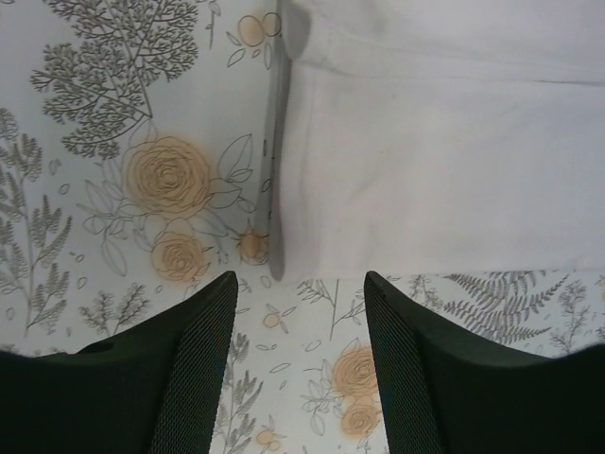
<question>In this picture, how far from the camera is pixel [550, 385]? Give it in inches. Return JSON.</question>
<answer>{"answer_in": 1.6}</answer>
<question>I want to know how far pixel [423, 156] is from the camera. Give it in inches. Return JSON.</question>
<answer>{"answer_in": 8.1}</answer>
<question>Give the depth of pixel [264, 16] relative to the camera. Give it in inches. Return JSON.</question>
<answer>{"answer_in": 6.5}</answer>
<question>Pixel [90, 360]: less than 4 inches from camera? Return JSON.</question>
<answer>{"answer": true}</answer>
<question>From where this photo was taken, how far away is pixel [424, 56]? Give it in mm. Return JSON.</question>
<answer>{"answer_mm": 188}</answer>
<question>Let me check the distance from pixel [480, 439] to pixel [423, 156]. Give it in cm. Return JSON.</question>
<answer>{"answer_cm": 17.1}</answer>
